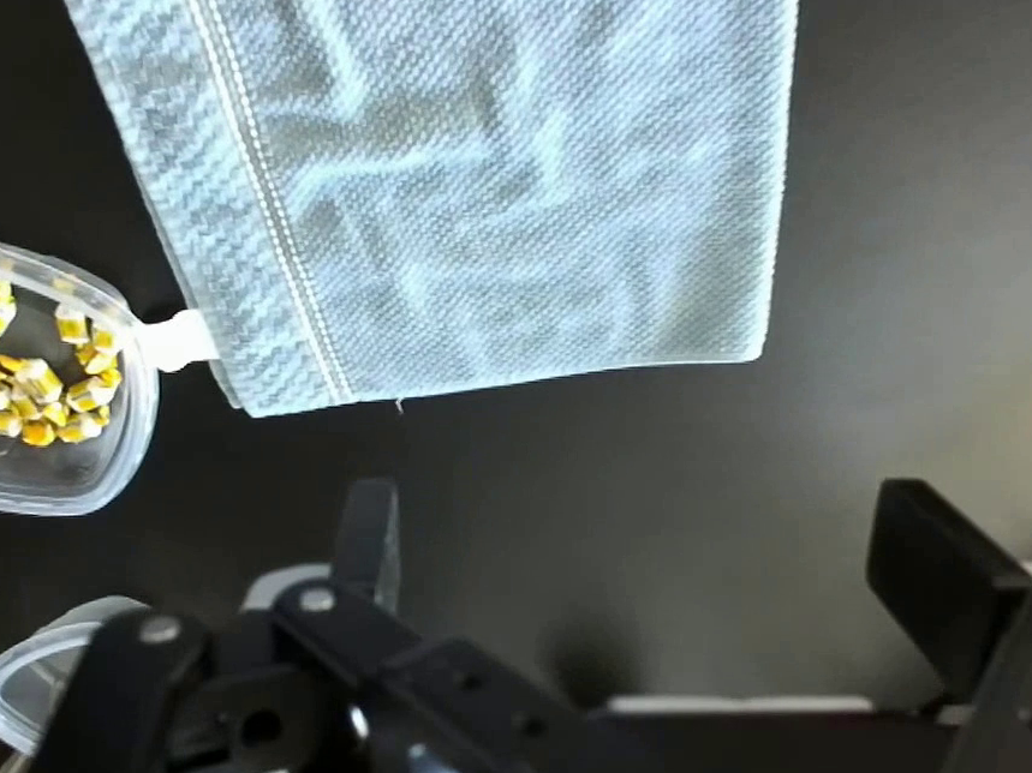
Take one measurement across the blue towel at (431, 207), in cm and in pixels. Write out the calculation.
Real size ≈ 33.9 cm
Edge pixels: (149, 207), (779, 207)
Apparent size = 779 - 149 = 630 px
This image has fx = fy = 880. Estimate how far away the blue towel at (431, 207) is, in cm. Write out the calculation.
Distance from the camera = focal length * real size / apparent size = 880 * 33.9 / 630 = 47.4 cm
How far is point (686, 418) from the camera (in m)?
0.587
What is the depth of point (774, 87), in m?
0.443
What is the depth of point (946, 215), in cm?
50.2
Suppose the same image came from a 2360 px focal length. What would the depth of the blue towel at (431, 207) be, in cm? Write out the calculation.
Distance from the camera = focal length * real size / apparent size = 2360 * 33.9 / 630 = 127.0 cm
